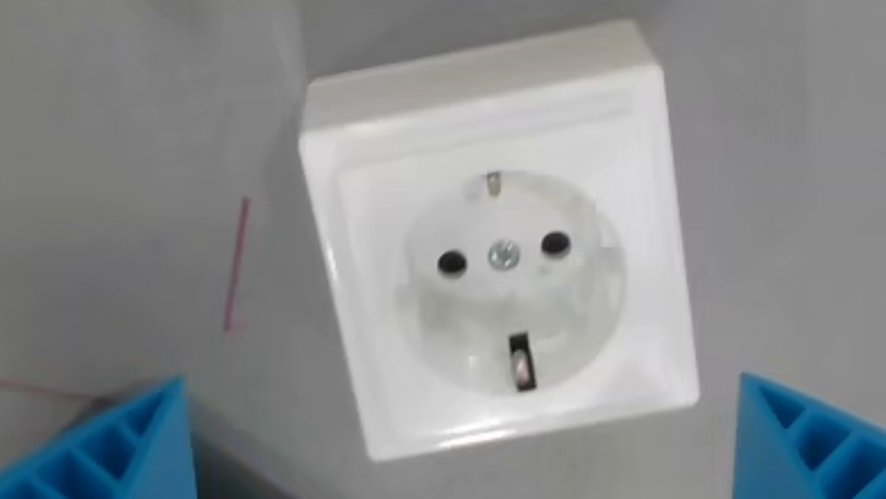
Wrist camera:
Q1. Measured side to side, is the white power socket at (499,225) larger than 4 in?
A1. Nope

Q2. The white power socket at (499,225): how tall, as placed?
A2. 2.0 in

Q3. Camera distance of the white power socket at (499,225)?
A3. 9.7 in

